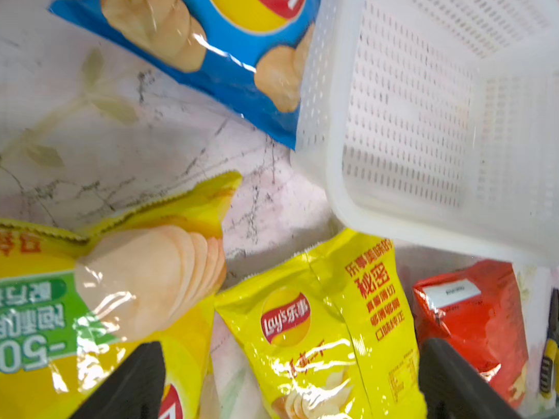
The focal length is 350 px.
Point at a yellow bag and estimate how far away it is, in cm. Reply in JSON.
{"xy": [317, 319], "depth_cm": 26.2}
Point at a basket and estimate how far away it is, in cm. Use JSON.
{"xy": [437, 141], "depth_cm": 42.2}
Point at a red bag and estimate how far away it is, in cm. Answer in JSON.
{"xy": [468, 300], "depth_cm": 35.0}
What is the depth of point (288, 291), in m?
0.268
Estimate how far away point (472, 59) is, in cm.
46.3
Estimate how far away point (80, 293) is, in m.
0.140
